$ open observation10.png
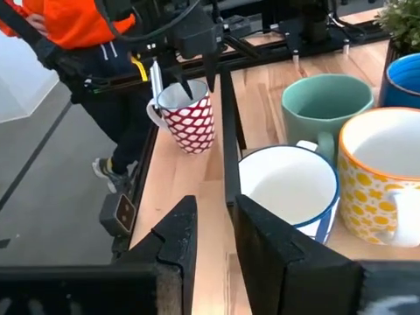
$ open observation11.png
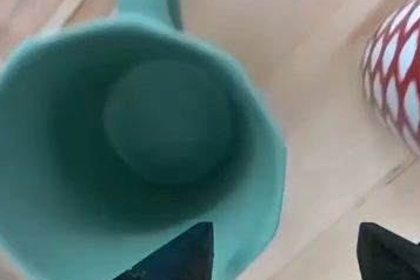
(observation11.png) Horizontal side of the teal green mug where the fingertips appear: right
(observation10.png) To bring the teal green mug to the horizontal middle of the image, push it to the left.
